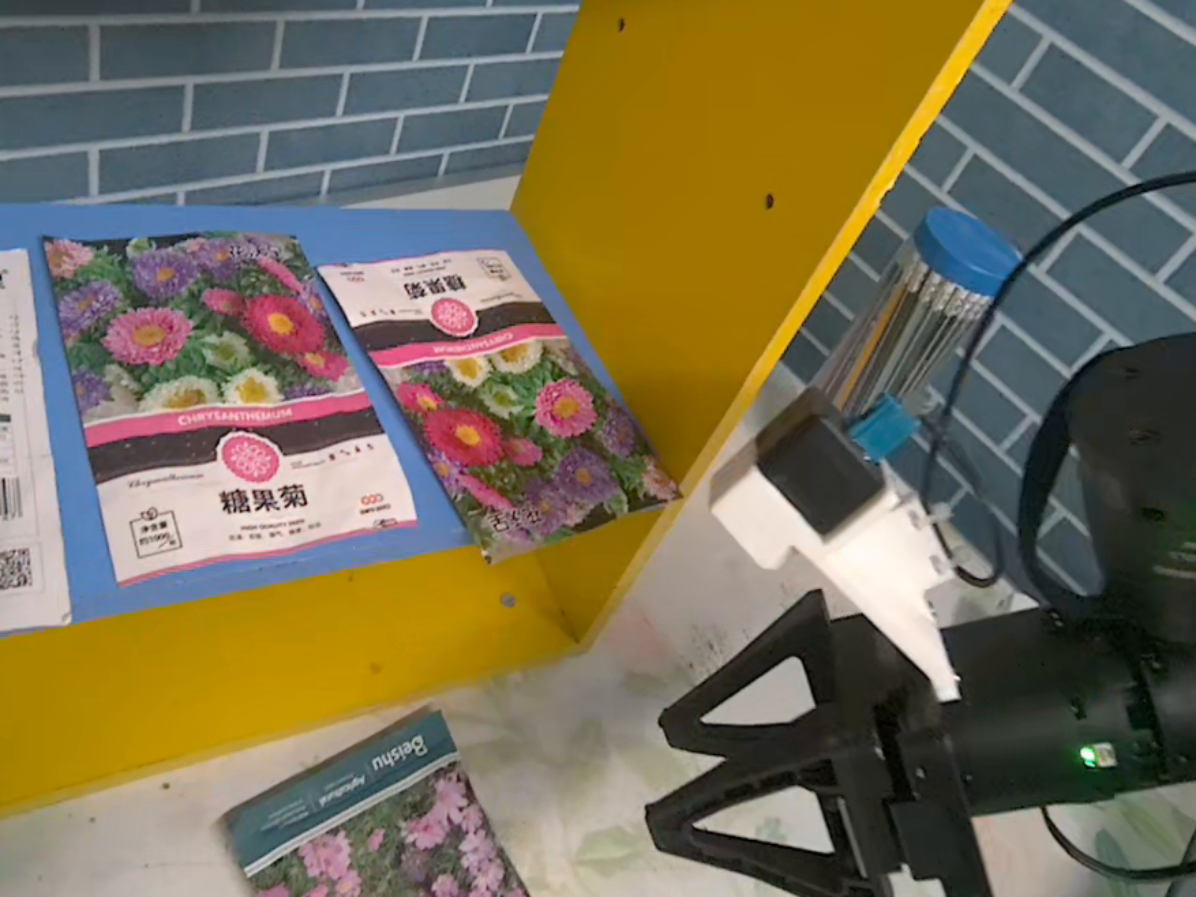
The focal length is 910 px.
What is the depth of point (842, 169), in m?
0.34
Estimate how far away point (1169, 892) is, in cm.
56.3
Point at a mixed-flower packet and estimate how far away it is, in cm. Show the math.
Location: (229, 424)
Opposite edges: (81, 414), (346, 356)
Size in the image = √((346 - 81)² + (414 - 356)²) = 271 px
Actual size ≈ 10.8 cm
Distance = focal length · actual size / size in the image = 910 · 10.8 / 271 = 36.3 cm
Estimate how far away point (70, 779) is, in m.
0.39
